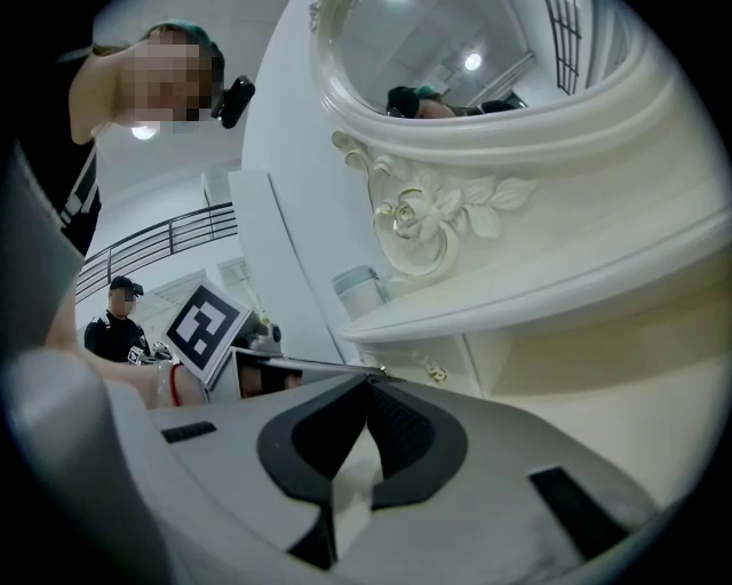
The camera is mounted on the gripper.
**Question:** Please compare pixel 509,224 and pixel 216,358 and say which is nearer to the camera. Reply in plain English.
**Answer:** Pixel 216,358 is nearer.

**Question:** Range to pixel 416,414? (Unit: centimeters) Reply in plain English.
**Answer:** Roughly 6.2 centimetres.

**Question:** From the camera, how far is pixel 353,273? (Unit: centimeters) Reply in plain English.
**Answer:** 32.0 centimetres from the camera.

**Question:** Do you think pixel 245,278 or pixel 430,261 is closer to the camera? Reply in plain English.
**Answer:** That would be pixel 430,261.

**Question:** How far away from the viewer does pixel 492,177 sit? (Unit: centimeters) Reply in plain English.
**Answer:** Pixel 492,177 sits about 13.2 centimetres away.

**Question:** What is the direct line distance between pixel 430,261 and pixel 216,358? (Unit: centimeters) Reply in plain English.
**Answer:** That's roughly 24.9 centimetres.

